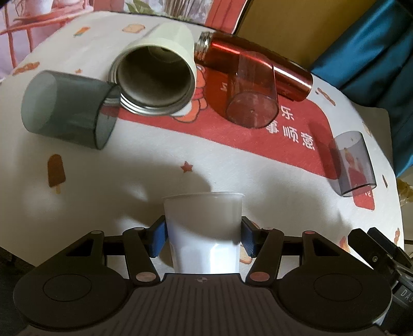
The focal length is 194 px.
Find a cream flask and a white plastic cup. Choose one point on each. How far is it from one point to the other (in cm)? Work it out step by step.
Cream flask: at (157, 75), depth: about 22.8 cm
White plastic cup: at (204, 232), depth: about 12.0 cm
Offset across the image: about 18.0 cm
Depth offset = 22.8 - 12.0 = 10.8 cm
Distance = sqrt(offset across the image^2 + depth offset^2) = sqrt(18.0^2 + 10.8^2) = 21.0 cm
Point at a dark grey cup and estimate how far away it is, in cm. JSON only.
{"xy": [67, 106], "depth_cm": 12.4}
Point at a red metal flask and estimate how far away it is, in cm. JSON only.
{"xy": [291, 81], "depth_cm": 26.4}
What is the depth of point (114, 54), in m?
0.24
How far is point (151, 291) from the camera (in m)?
0.05
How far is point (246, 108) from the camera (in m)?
0.21
